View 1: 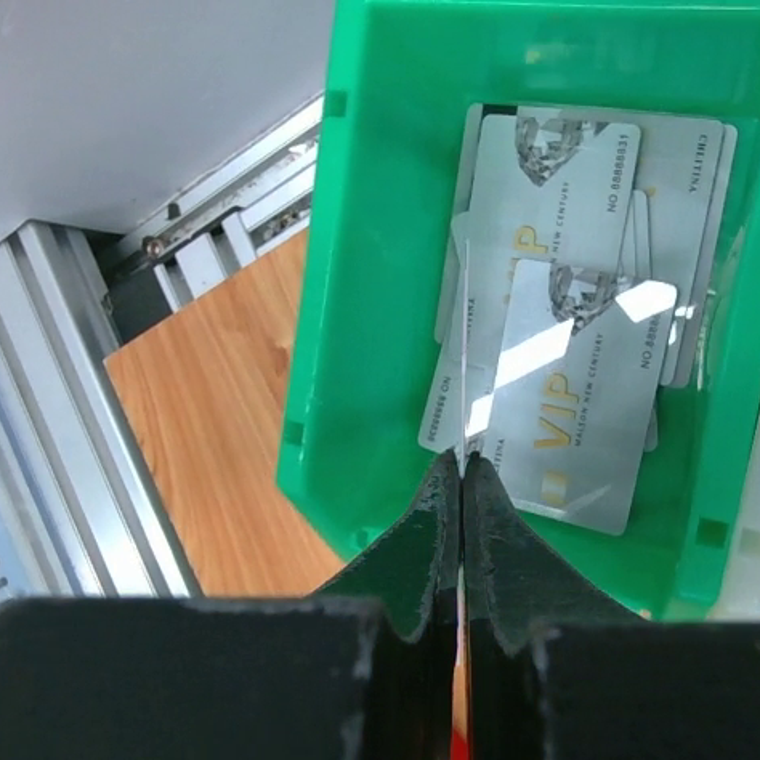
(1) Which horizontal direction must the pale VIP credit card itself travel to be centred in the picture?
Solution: left
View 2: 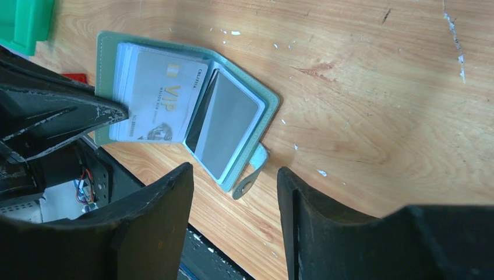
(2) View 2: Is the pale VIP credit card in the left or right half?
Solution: left
